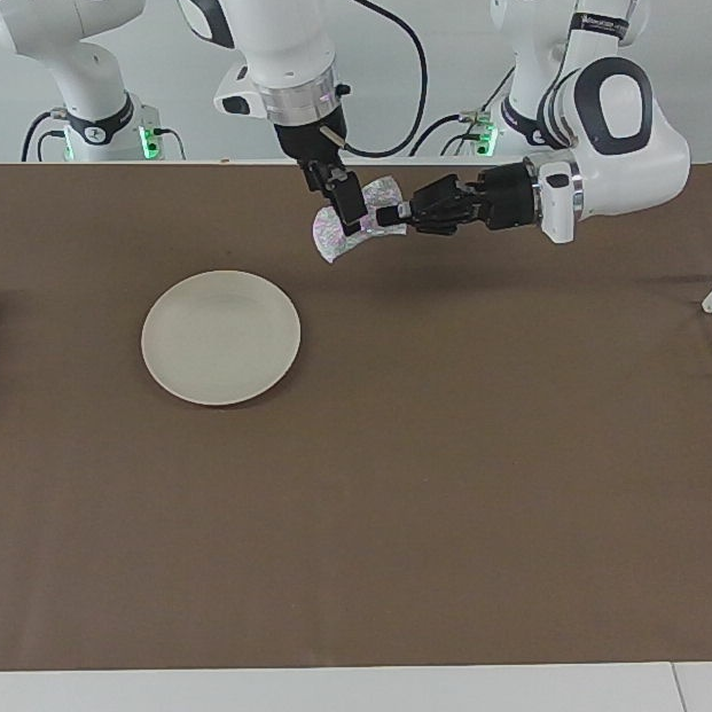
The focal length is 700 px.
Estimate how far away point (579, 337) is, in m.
1.04
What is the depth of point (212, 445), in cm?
93.8
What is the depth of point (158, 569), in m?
0.84
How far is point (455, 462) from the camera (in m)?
0.93
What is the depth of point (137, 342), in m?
1.01
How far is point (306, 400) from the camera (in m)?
0.98
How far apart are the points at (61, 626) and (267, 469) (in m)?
0.30
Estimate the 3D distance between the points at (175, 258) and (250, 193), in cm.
18.4
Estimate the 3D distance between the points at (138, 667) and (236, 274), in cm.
54.1
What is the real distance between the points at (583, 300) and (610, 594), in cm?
43.0
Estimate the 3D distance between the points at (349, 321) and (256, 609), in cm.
42.1
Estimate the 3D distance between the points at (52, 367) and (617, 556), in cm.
78.7
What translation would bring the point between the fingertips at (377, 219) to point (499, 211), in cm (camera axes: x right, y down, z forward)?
13.6, -0.5, -3.7
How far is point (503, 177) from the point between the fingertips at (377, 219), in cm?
15.3
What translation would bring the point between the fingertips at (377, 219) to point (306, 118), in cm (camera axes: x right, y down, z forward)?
-8.2, -8.2, -15.3
